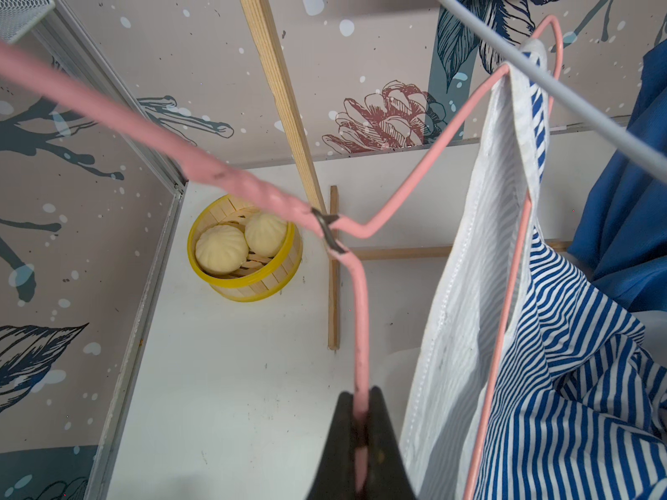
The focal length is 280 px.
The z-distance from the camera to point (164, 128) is 56.6 cm.
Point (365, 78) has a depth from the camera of 51.0 cm.
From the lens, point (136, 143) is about 54.8 cm away.
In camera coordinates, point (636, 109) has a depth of 31.2 cm.
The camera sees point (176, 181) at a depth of 62.8 cm.
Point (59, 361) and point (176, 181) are 36.2 cm apart.
